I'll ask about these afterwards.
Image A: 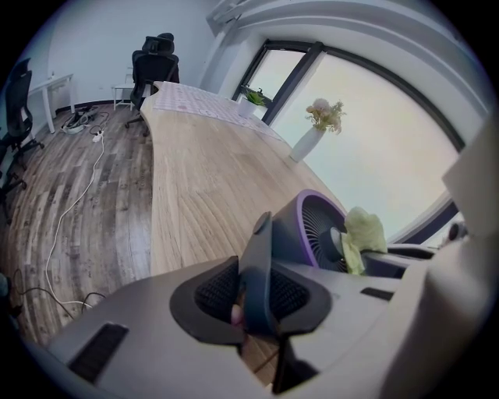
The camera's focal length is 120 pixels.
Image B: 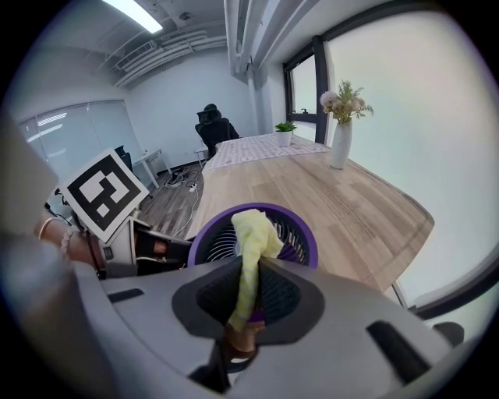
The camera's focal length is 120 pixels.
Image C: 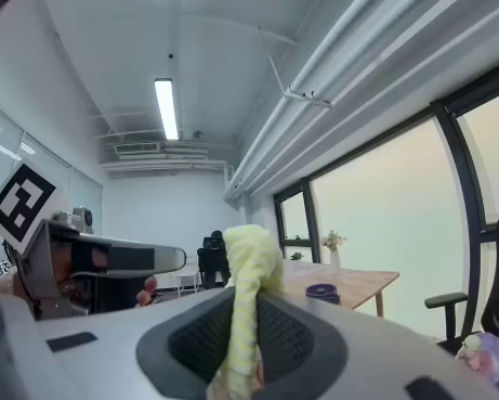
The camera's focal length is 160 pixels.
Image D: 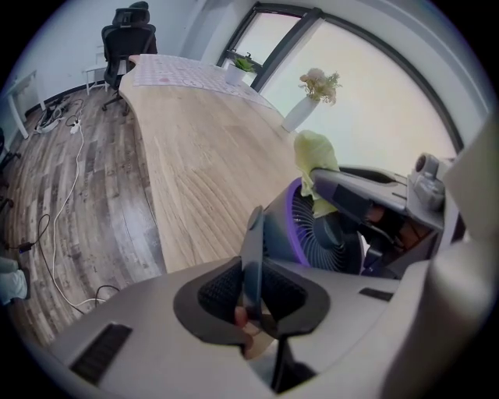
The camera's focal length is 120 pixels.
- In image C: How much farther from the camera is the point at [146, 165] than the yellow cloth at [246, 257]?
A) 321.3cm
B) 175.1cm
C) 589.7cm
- A
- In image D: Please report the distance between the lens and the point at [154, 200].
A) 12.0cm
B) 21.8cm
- A
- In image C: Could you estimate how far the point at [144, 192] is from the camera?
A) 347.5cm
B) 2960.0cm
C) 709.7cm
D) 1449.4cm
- A
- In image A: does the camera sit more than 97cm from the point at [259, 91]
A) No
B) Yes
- B
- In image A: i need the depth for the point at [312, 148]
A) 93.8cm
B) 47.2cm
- B
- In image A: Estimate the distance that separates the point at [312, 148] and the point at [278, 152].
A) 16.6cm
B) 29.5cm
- A
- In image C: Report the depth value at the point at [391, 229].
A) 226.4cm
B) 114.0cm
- B
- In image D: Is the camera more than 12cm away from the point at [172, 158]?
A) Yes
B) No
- A
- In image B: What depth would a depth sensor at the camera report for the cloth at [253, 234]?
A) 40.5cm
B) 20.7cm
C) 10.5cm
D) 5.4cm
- C
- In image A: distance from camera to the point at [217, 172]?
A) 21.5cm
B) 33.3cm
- A
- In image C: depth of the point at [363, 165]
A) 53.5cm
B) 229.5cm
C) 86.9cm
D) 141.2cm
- D
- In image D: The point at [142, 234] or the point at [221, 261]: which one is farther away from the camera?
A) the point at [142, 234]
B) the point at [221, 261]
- A
